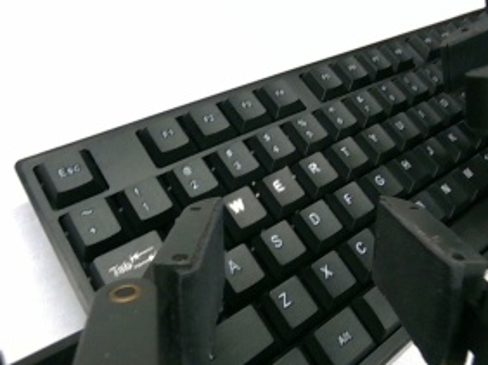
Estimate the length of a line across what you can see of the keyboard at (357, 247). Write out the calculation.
Real span ~ 13.6 cm
Opposite edges: (298, 68), (394, 356)
Apparent span = sqrt((394 - 298)**2 + (356 - 68)**2) = 304 px
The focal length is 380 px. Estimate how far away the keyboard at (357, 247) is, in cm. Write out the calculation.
Distance from the camera = focal length * real span / apparent span = 380 * 13.6 / 304 = 17.0 cm
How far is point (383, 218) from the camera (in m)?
0.093
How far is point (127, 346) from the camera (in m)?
0.055
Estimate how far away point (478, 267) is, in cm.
6.7
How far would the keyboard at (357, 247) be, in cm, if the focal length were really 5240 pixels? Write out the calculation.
Distance from the camera = focal length * real span / apparent span = 5240 * 13.6 / 304 = 234.4 cm
